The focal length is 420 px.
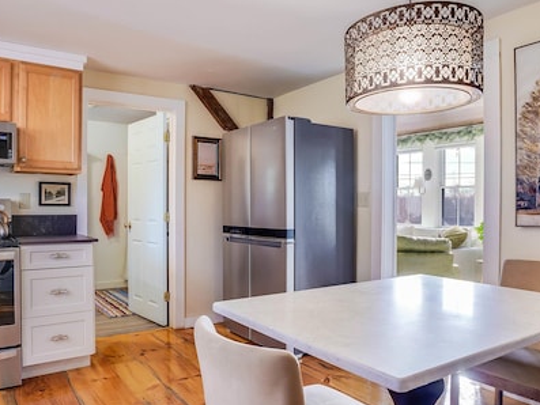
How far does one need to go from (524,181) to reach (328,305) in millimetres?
1604

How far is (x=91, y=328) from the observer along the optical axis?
9.40 ft

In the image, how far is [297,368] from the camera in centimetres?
92

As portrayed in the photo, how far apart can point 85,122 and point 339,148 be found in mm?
1999

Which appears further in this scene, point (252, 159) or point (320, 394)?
point (252, 159)

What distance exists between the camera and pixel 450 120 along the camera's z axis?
19.8ft

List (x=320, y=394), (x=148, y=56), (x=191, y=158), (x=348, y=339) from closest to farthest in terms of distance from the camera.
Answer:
1. (x=348, y=339)
2. (x=320, y=394)
3. (x=148, y=56)
4. (x=191, y=158)

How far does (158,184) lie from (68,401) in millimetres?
2071

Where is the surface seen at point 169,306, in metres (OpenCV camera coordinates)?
(-0.94, 0.97, 3.83)

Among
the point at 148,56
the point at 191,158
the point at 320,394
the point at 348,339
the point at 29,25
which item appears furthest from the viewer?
the point at 191,158

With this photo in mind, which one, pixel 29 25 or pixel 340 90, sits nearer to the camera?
pixel 29 25

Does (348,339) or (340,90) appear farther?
(340,90)

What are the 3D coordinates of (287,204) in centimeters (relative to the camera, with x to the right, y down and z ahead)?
(12, 2, 313)

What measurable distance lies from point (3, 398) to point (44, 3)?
7.50 ft

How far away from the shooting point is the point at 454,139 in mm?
6487

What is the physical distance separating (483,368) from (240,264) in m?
2.06

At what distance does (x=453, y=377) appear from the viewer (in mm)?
2192

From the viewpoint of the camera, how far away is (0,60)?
275 centimetres

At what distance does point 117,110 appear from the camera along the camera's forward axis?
480cm

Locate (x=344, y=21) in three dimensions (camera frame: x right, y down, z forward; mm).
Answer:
(444, -1096, 2615)

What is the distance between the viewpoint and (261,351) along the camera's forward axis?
3.05 ft

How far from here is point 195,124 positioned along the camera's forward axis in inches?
154

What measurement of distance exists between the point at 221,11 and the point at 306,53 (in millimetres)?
897
